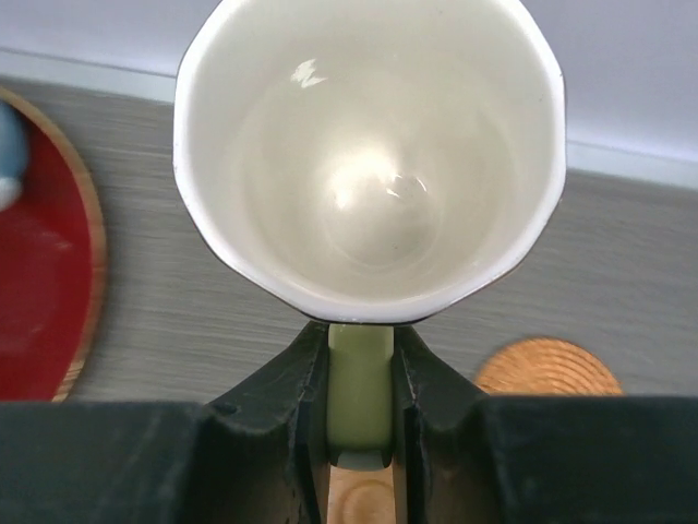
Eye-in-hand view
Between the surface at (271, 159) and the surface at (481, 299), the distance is 9.1 inches.
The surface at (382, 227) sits 5.3 inches from the camera.
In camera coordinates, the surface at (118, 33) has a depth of 13.3 inches.
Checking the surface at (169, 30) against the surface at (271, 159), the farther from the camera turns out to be the surface at (169, 30).
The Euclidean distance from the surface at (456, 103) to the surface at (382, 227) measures 1.5 inches.
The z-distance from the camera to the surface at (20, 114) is 13.3 inches.
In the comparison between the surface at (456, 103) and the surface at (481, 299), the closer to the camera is the surface at (456, 103).
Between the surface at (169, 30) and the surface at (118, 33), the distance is 1.5 inches.
